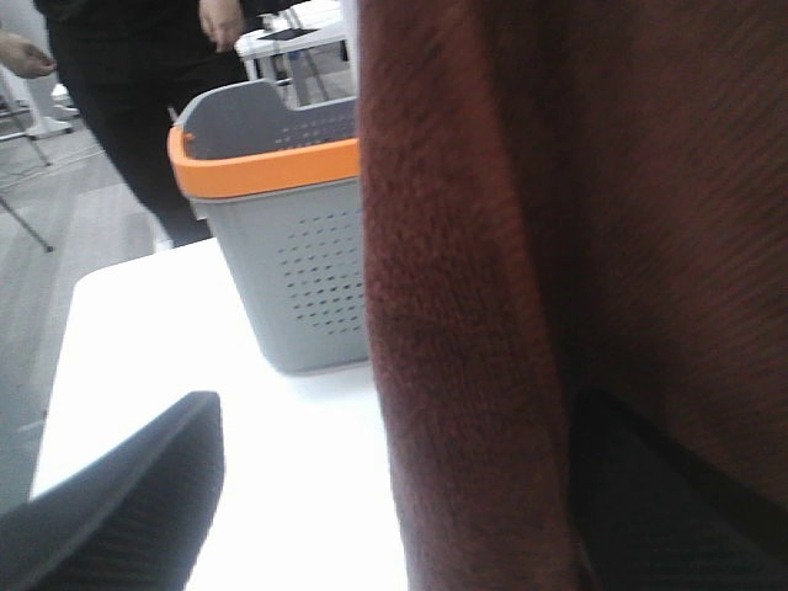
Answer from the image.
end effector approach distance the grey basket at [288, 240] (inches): 9.2
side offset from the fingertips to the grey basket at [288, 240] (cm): 5.5 to the left
